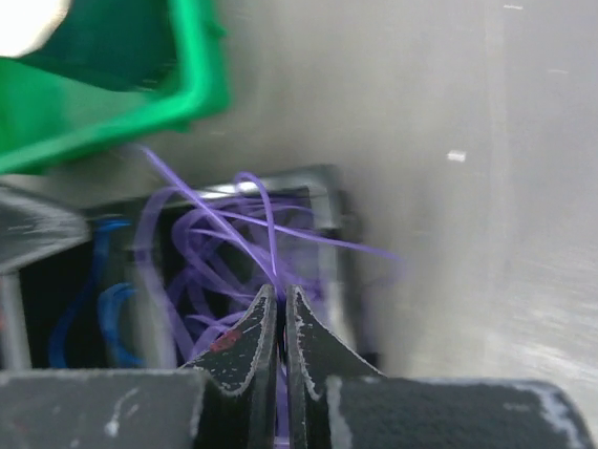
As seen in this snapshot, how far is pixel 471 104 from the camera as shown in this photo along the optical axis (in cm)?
25.3

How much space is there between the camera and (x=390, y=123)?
269 mm

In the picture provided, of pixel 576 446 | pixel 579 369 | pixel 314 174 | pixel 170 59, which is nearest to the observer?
pixel 576 446

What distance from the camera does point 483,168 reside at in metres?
0.252

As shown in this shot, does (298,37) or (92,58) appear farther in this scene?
(298,37)

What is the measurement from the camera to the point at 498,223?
250 mm

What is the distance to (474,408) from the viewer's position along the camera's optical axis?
1.27 inches

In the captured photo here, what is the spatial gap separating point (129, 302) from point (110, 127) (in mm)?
148

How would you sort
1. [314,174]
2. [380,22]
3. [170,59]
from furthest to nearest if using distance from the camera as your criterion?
[170,59] > [380,22] > [314,174]

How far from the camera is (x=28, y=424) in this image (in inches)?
1.20

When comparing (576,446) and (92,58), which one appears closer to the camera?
(576,446)

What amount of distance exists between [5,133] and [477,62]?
38.8 cm

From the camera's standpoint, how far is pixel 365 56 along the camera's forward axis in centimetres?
27.3

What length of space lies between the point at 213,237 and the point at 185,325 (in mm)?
58

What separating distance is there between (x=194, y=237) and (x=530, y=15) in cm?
23.9

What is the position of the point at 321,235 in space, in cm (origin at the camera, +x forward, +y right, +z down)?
(20.5, 1.1, 0.6)

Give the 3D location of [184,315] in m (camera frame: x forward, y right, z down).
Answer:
(0.253, -0.071, 0.056)

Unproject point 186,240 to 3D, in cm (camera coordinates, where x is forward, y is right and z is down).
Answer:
(25.5, -7.0, 1.0)

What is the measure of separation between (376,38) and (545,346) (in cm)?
21.9

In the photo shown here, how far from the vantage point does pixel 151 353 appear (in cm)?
24.3

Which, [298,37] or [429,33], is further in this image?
[298,37]

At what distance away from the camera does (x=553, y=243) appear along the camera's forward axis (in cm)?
24.1

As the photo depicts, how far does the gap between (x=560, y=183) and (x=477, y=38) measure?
9.9 centimetres
